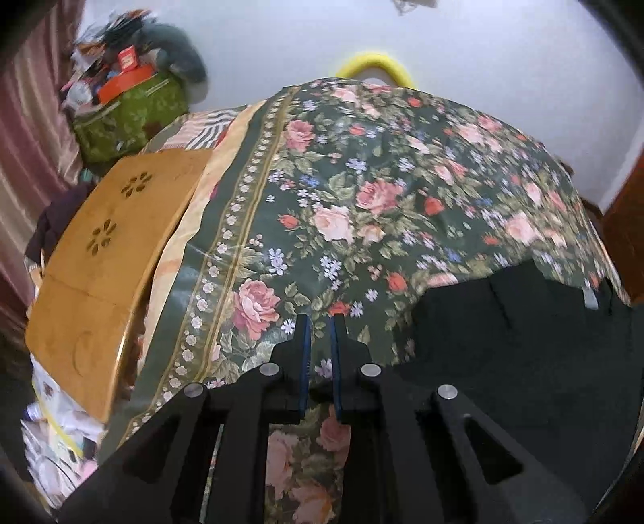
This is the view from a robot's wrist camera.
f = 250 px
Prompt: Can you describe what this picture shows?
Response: A black gripper reaches over a bed with a dark green floral cover, with a black garment lying on it, a wooden panel to the left and a pile of items in the upper left corner.

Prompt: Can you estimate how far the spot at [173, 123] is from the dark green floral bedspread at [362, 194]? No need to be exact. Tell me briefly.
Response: I get 69 centimetres.

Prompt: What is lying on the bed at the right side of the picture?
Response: It is a piece of black clothing or fabric.

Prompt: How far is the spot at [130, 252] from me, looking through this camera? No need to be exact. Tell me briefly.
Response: Roughly 29 centimetres.

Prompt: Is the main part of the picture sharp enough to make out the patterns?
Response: Yes, the patterns in the main part of the picture are reasonably clear.

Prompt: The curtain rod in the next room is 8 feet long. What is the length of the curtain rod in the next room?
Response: 8 feet

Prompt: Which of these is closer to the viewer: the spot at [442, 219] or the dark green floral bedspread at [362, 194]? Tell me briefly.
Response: It's the spot at [442, 219].

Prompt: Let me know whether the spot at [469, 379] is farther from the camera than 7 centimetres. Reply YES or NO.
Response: YES

